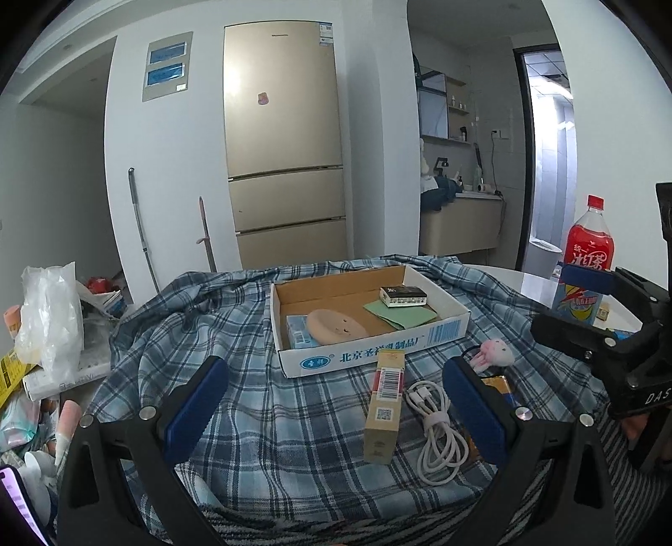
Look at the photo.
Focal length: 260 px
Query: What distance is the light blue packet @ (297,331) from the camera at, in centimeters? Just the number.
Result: 30.3
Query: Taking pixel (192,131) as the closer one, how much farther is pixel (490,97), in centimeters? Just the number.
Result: 26.3
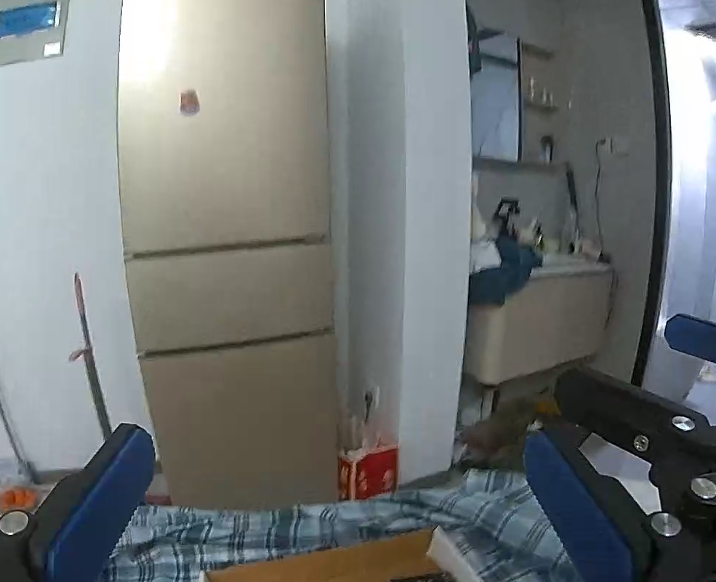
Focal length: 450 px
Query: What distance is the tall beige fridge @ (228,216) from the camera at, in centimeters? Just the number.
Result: 102.2
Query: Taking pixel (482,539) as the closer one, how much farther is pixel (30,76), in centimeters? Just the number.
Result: 69.6
